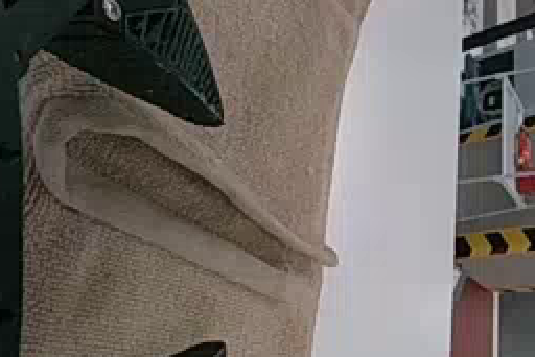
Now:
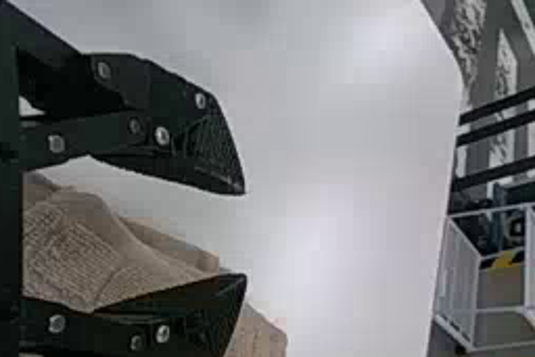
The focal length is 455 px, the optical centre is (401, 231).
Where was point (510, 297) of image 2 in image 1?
[488, 168]
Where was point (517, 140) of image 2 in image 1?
[486, 7]
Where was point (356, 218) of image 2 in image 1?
[394, 53]
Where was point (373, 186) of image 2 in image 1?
[403, 23]
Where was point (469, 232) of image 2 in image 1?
hidden
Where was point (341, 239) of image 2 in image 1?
[385, 72]
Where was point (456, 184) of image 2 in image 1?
hidden
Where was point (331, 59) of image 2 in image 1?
out of view
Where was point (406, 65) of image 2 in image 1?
out of view
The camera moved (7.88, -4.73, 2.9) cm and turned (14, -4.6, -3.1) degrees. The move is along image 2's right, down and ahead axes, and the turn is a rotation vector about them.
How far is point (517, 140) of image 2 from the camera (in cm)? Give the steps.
In image 1: (486, 7)
Lens distortion: small
Corrected for the turn = (486, 7) rotated by (-14, 4.6, 3.1) degrees = (524, 135)
Disparity in x = 524 − 517 = 7 px, too small to triangulate
Depth ≈ 379.7 cm
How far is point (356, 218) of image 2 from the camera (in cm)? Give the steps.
In image 1: (394, 53)
Lens distortion: small
Corrected for the turn = (394, 53) rotated by (-14, 4.6, 3.1) degrees = (436, 173)
Disparity in x = 436 − 356 = 80 px
Pixels from centre = 436 − 401 = 35 px
Depth = (focal length × move right − pixels from centre × move ahead) / disparity = (455 × 7.88 − 35 × 2.9) / 80 = (3585.4 − 101.5) / 80 = 3483.9 / 80 = 43.5 cm
